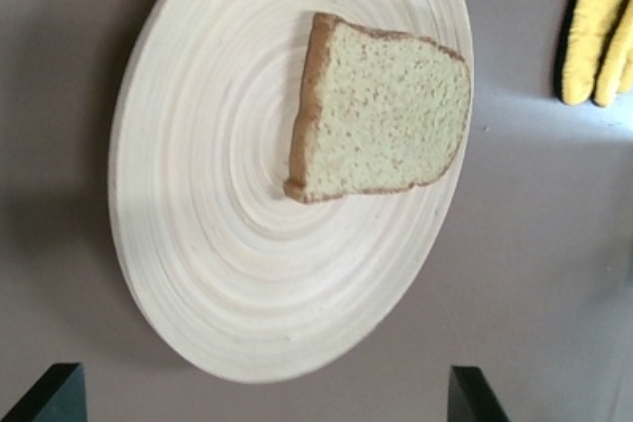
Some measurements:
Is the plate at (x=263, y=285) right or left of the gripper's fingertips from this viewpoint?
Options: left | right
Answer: left
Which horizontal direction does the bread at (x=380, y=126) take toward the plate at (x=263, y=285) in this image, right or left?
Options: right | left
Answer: left
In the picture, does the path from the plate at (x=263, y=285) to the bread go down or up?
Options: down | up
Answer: up
